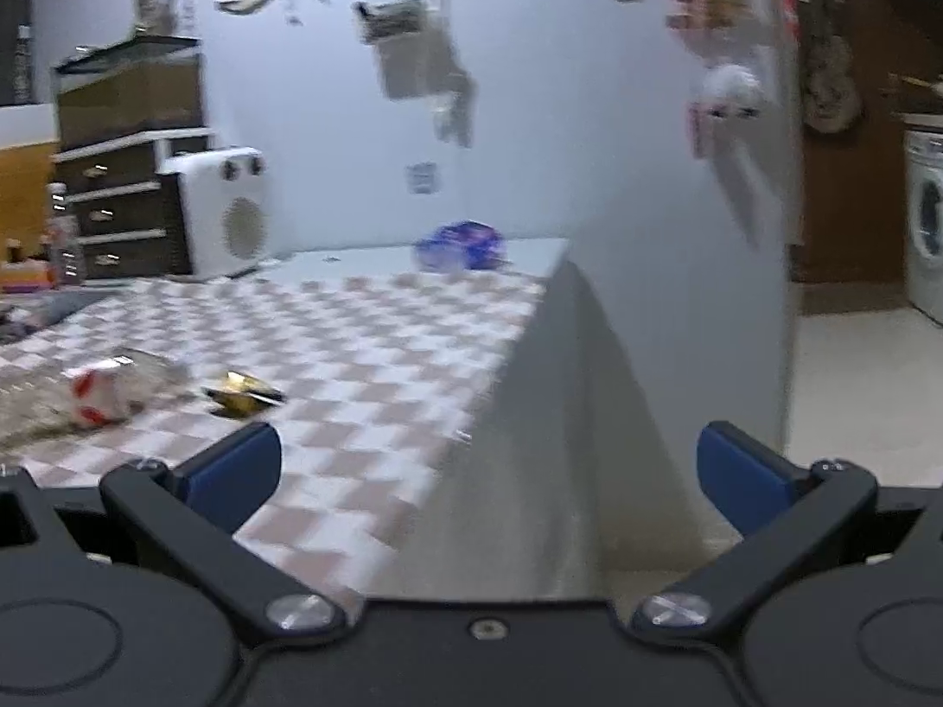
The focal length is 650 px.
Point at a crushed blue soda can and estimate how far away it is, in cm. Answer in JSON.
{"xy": [459, 247], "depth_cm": 93.1}
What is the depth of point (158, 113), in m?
1.12
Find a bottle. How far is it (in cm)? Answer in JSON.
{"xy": [65, 255], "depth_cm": 114.1}
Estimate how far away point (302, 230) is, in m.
1.30
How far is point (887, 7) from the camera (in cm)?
262.7
